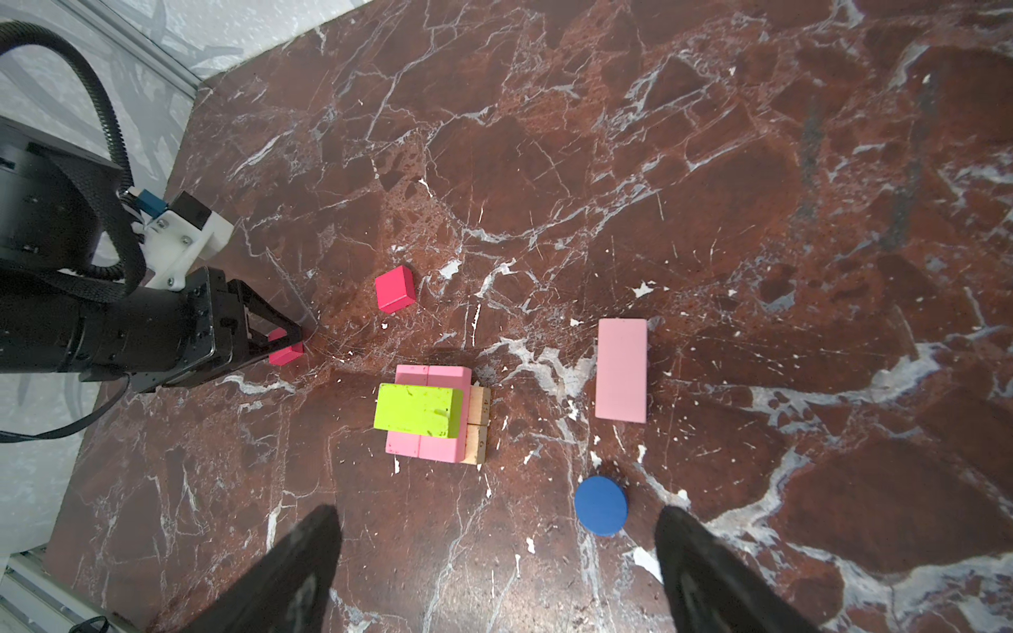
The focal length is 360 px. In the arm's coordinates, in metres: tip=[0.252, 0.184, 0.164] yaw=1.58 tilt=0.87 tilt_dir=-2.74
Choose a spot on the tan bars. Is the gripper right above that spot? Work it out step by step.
Tan bars: at (478, 422)
Going straight down, the gripper lands at: (585, 477)
Error right in the picture ≈ -0.072 m
Error up in the picture ≈ 0.033 m
Picture right, in the arm's axes = (cos(yaw), sin(yaw)) = (cos(1.58), sin(1.58)) = (-0.009, 1.000)
Picture up, in the arm's axes = (-sin(yaw), cos(yaw)) = (-1.000, -0.009)
Move = error right × picture right + error up × picture up = -0.072 × (-0.009, 1.000) + 0.033 × (-1.000, -0.009) = (-0.032, -0.072) m
Target = tip + move = (0.252, 0.184) + (-0.032, -0.072) = (0.220, 0.112) m
Distance to move = √((-0.032)² + (-0.072)²) = 0.079 m
Lined up (within 0.02 m)? 0.079 ≥ 0.02, so no
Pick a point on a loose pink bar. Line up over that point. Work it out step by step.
Loose pink bar: at (622, 371)
Going straight down, the gripper lands at: (585, 477)
Error right in the picture ≈ 0.029 m
Error up in the picture ≈ 0.059 m
Picture right, in the arm's axes = (cos(yaw), sin(yaw)) = (cos(1.58), sin(1.58)) = (-0.009, 1.000)
Picture up, in the arm's axes = (-sin(yaw), cos(yaw)) = (-1.000, -0.009)
Move = error right × picture right + error up × picture up = 0.029 × (-0.009, 1.000) + 0.059 × (-1.000, -0.009) = (-0.059, 0.028) m
Target = tip + move = (0.252, 0.184) + (-0.059, 0.028) = (0.193, 0.212) m
Distance to move = √((-0.059)² + 0.028²) = 0.065 m
Lined up to begin with (within 0.02 m)? 0.065 ≥ 0.02, so no
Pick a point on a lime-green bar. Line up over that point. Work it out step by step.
Lime-green bar: at (420, 409)
Going straight down, the gripper lands at: (585, 477)
Error right in the picture ≈ -0.100 m
Error up in the picture ≈ 0.040 m
Picture right, in the arm's axes = (cos(yaw), sin(yaw)) = (cos(1.58), sin(1.58)) = (-0.009, 1.000)
Picture up, in the arm's axes = (-sin(yaw), cos(yaw)) = (-1.000, -0.009)
Move = error right × picture right + error up × picture up = -0.100 × (-0.009, 1.000) + 0.040 × (-1.000, -0.009) = (-0.039, -0.100) m
Target = tip + move = (0.252, 0.184) + (-0.039, -0.100) = (0.213, 0.084) m
Distance to move = √((-0.039)² + (-0.100)²) = 0.107 m
Lined up to begin with (within 0.02 m)? 0.107 ≥ 0.02, so no
